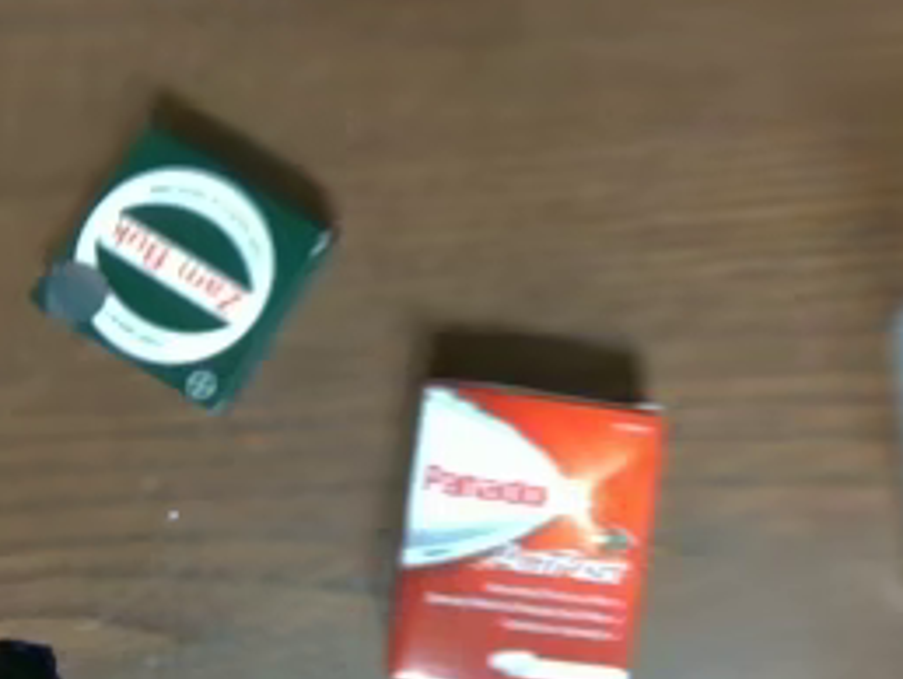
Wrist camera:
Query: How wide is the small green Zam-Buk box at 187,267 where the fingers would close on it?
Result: Close to 6.6 centimeters.
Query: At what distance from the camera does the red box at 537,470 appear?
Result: Estimated at 33.9 centimeters.
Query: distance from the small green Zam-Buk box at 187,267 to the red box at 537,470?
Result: About 11.9 centimeters.
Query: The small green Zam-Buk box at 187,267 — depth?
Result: That's 33.5 centimeters.
